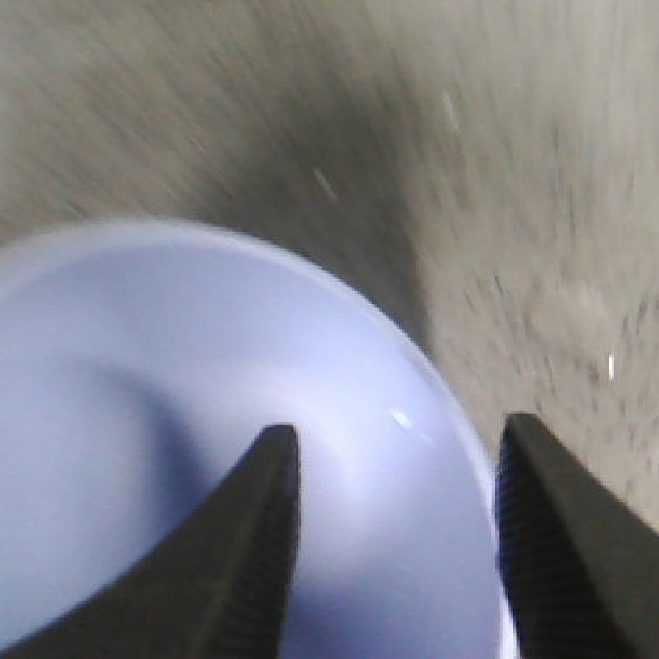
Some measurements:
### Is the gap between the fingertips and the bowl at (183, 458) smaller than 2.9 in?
No.

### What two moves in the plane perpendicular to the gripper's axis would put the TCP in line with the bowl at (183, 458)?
Left by 2.6 in and down by 2.5 in.

